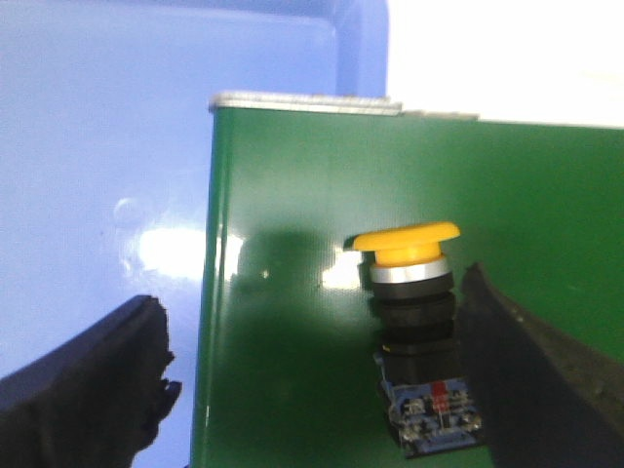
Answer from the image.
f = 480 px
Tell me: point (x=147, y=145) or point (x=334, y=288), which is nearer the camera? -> point (x=334, y=288)
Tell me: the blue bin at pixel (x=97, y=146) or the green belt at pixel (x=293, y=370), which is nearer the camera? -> the green belt
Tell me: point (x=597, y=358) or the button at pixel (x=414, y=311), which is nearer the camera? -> point (x=597, y=358)
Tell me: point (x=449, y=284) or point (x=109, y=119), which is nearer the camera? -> point (x=449, y=284)
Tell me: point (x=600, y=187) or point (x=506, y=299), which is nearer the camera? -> point (x=506, y=299)
